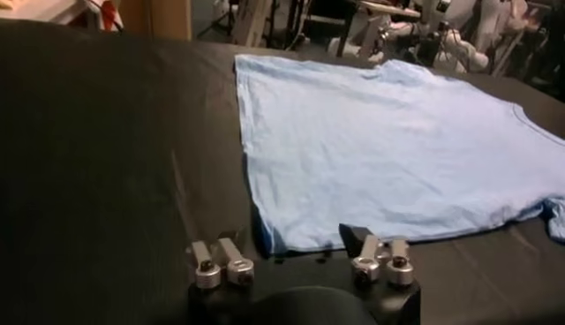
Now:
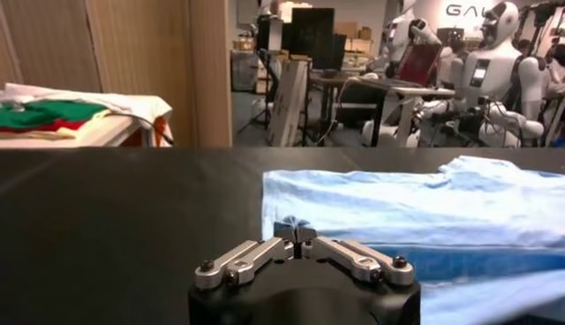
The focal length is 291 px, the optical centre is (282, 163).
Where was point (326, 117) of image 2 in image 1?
[292, 28]
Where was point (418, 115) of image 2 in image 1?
[383, 35]
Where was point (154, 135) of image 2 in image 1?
[103, 21]
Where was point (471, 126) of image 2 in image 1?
[429, 53]
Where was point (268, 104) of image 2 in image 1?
[232, 6]
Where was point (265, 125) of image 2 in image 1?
[228, 31]
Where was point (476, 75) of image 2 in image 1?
[443, 0]
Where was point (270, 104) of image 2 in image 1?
[234, 7]
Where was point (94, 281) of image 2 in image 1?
[69, 135]
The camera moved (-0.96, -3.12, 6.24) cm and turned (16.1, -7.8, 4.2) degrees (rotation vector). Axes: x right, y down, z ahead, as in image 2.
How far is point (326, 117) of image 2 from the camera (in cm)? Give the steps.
Match in image 1: (292, 28)
Lens distortion: small
With the camera's turn undone = (292, 28) rotated by (-16.1, 7.8, -4.2) degrees = (323, 115)
Disparity in x = 323 − 326 = -3 px, too small to triangulate
Depth by eye ≈ 228.7 cm
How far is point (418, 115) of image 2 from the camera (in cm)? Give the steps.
Match in image 1: (383, 35)
Lens distortion: small
With the camera's turn undone = (383, 35) rotated by (-16.1, 7.8, -4.2) degrees = (413, 112)
Disparity in x = 413 − 418 = -5 px, too small to triangulate
Depth by eye ≈ 199.0 cm
